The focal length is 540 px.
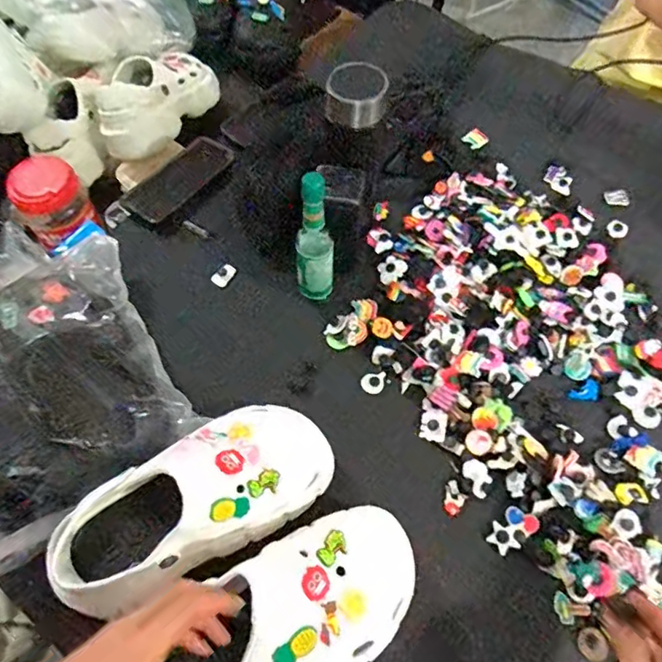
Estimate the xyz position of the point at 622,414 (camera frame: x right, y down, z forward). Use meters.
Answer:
(0.298, 0.085, 0.568)

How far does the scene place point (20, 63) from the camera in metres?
0.695

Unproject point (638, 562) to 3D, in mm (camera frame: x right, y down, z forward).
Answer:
(267, 201, 488)

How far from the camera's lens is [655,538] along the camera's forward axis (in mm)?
508

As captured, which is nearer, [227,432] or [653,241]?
[227,432]

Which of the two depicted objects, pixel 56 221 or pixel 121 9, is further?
pixel 121 9

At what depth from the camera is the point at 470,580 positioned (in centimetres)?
50.2

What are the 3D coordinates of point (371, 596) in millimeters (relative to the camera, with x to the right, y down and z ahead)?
(31, 206, 428)

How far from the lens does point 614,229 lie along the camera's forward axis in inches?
26.63

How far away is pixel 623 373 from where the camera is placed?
0.574 metres

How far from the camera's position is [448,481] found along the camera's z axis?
53.5 centimetres

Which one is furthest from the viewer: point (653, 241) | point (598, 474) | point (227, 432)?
point (653, 241)

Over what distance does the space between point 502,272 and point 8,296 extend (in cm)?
53.4

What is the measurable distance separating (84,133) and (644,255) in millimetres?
764

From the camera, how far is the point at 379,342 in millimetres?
595

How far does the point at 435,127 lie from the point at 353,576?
58.0cm

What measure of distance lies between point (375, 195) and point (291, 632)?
499 millimetres

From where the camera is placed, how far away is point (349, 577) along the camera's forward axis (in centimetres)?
42.5

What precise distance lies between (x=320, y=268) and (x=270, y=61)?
0.549 metres

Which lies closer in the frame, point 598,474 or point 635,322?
point 598,474

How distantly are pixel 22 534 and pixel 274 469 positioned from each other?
22.8 centimetres

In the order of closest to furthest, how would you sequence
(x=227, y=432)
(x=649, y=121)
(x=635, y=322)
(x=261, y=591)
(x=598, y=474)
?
(x=261, y=591) < (x=227, y=432) < (x=598, y=474) < (x=635, y=322) < (x=649, y=121)

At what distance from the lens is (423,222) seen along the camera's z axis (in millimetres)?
668
